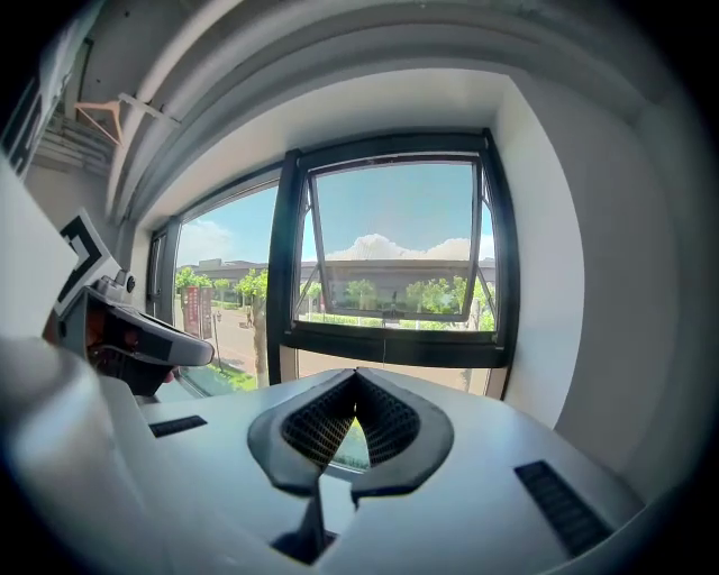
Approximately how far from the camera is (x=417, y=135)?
1.792 feet

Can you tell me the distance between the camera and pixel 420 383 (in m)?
0.081

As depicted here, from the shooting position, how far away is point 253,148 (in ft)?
2.051

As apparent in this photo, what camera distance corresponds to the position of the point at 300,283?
71.9 centimetres

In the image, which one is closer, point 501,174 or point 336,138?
point 501,174

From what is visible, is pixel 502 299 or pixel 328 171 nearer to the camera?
pixel 502 299

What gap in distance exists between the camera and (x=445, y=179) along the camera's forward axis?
0.610 meters

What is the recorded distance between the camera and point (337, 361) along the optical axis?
0.686 meters

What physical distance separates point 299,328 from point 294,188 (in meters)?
0.624

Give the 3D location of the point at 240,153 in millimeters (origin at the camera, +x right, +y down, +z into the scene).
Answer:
(-599, -678, 634)

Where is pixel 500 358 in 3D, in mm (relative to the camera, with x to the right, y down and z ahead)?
(482, 248, 449)

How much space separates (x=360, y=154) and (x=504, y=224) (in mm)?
624

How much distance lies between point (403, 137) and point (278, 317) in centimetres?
91.5

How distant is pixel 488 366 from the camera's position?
468mm

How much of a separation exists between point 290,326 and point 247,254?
20.91 inches

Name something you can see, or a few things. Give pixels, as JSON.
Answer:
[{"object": "hanger", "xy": [101, 113]}]

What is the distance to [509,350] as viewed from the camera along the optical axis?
0.428 m
